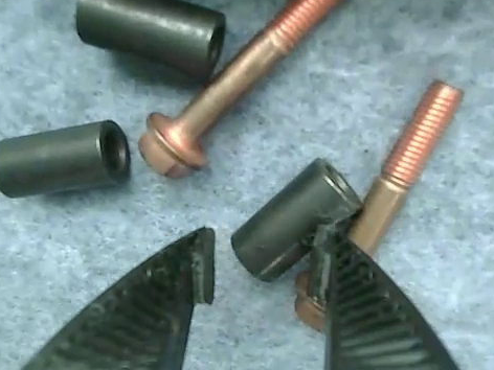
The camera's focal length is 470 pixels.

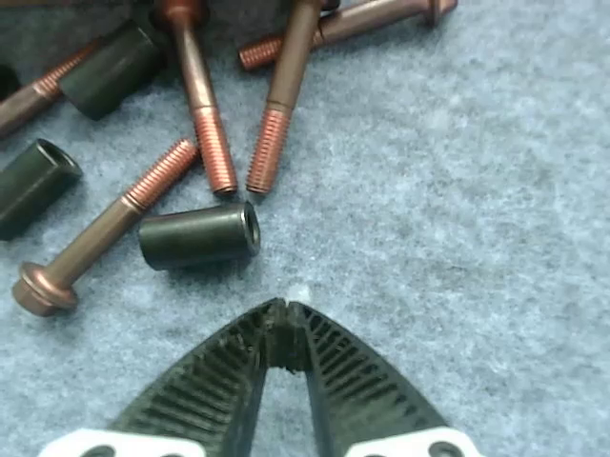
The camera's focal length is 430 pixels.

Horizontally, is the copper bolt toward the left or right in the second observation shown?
left
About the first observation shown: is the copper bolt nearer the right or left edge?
right
